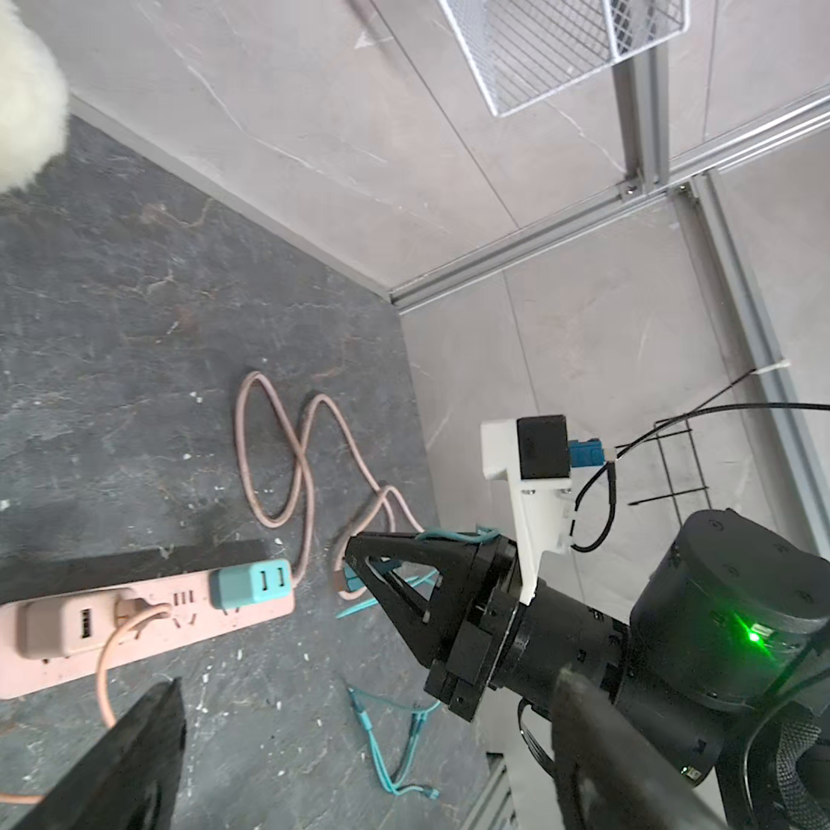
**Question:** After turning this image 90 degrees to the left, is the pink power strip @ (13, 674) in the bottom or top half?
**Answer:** bottom

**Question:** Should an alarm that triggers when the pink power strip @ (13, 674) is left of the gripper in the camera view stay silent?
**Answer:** no

